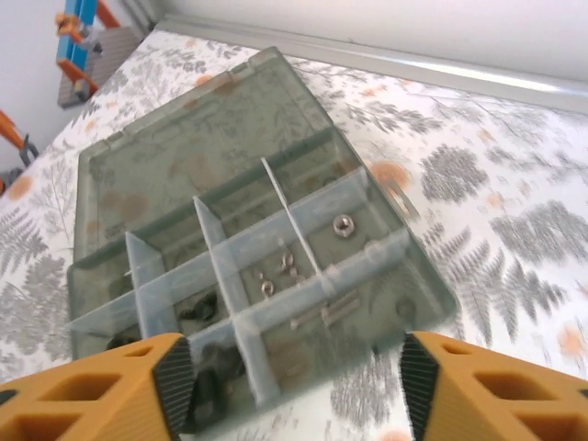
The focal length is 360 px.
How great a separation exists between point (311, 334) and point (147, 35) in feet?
2.10

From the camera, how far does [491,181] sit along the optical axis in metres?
0.32

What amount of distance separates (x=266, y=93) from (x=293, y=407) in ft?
1.16

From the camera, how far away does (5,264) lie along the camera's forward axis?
45.1cm

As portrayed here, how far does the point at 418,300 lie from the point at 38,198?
1.650 ft

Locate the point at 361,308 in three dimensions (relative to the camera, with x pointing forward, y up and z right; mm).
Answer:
(304, -74, 56)

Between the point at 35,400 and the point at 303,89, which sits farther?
the point at 303,89

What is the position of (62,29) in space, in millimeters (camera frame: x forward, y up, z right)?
(569, 302, -370)

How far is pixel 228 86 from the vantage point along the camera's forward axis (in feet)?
1.57

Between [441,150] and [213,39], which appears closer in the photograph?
[441,150]

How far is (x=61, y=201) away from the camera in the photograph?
47.6 cm

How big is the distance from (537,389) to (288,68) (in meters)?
0.45

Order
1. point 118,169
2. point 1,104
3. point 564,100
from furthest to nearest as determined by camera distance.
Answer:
1. point 1,104
2. point 118,169
3. point 564,100

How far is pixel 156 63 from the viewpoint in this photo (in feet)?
1.83

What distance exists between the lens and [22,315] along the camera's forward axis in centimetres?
40.5

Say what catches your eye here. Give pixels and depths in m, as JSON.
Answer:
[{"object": "box", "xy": [212, 120], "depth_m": 0.461}]

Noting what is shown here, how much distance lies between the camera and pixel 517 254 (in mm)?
289

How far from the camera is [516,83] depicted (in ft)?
1.20
